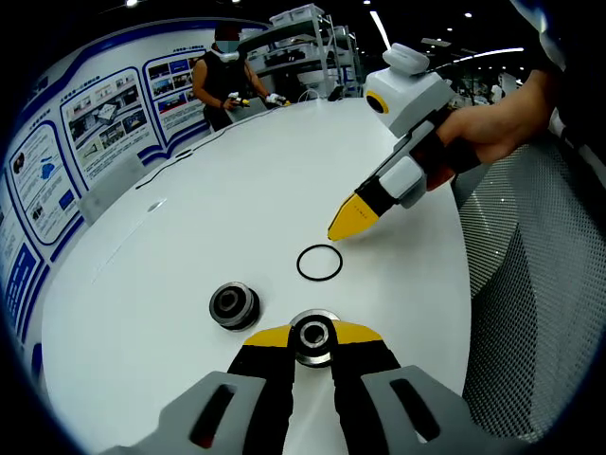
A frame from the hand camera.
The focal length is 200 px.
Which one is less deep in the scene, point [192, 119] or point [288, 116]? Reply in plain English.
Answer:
Between point [192, 119] and point [288, 116], the one that comes first in depth is point [288, 116].
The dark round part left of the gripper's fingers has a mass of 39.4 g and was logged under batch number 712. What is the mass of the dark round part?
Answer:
39.4 g
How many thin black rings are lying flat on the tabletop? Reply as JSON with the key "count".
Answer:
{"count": 1}
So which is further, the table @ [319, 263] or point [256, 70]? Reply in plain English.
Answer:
Ranking the table @ [319, 263] and point [256, 70] by depth, the farther comes out as point [256, 70].
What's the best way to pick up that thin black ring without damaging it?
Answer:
Pinch it lightly by its edge and lift it gently, without stretching or twisting it.
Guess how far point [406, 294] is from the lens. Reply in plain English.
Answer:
From the viewpoint of this photo, point [406, 294] is 149 millimeters away.
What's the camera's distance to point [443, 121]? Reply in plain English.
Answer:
The camera is separated from point [443, 121] by 119 millimeters.
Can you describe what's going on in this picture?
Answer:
A gripper with yellow-tipped fingers is closing on a round metal part on a white surface, while a hand at the right holds another yellow-tipped gripper near a thin black ring. In the background, a person in a face mask stands by the far end, holding similar devices. Poster boards line the wall on the left and shelves stand at the back.
